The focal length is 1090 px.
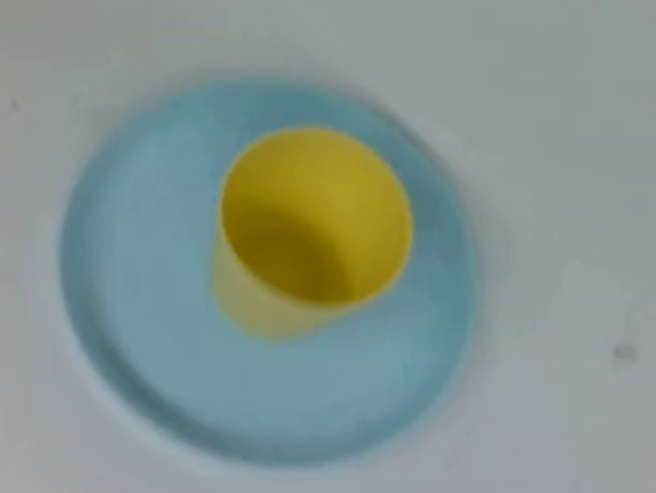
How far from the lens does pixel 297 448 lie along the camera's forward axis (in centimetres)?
47.5

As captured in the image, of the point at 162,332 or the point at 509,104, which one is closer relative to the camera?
the point at 162,332

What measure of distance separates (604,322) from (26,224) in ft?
0.910

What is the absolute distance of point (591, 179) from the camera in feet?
1.854

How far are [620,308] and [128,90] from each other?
10.27 inches

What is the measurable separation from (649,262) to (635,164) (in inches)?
2.10

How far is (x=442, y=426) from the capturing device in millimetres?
499

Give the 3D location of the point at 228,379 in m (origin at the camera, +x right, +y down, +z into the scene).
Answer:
(-0.043, 0.057, 0.473)

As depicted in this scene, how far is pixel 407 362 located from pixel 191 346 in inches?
3.90

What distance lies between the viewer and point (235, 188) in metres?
0.470

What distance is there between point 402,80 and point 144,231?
16.0 cm

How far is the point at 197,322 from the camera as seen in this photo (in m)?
0.475

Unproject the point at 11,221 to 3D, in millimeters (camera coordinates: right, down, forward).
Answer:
(-135, -11, 469)

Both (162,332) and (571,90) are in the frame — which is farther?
(571,90)

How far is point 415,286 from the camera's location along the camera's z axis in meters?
0.510

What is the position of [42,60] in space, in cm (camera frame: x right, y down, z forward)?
(-12.9, -8.4, 49.5)

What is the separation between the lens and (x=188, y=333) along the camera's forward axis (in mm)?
473

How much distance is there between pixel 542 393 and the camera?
519 millimetres

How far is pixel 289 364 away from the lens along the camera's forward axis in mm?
482

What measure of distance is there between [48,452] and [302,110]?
0.636ft
